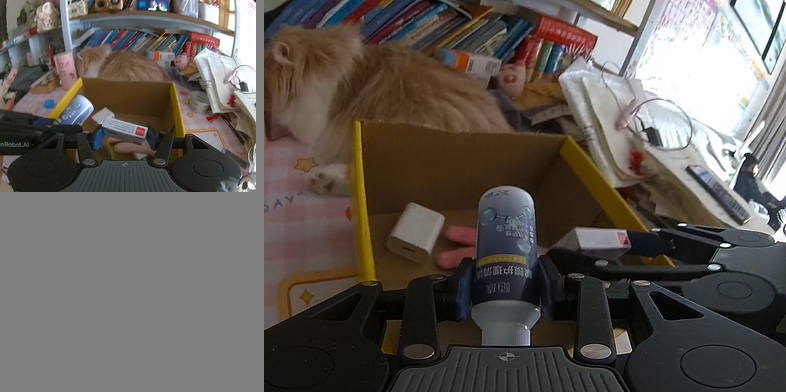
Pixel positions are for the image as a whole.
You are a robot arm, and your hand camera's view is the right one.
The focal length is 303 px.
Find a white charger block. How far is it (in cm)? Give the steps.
Pixel: (416, 233)
Edges: (395, 223), (436, 242)
Size in the image = sqrt((436 - 395)^2 + (242 - 223)^2) = 45 px
Actual size ≈ 4.3 cm
Distance from the camera = focal length * actual size / size in the image = 303 * 4.3 / 45 = 29.0 cm
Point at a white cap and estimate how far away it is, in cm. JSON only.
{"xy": [505, 334], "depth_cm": 10.9}
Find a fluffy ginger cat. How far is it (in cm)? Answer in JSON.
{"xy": [377, 89], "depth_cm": 36.5}
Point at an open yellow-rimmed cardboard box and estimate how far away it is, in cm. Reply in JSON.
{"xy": [462, 158], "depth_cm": 30.0}
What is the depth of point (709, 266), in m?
0.121
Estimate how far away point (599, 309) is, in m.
0.077
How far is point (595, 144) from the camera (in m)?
0.523
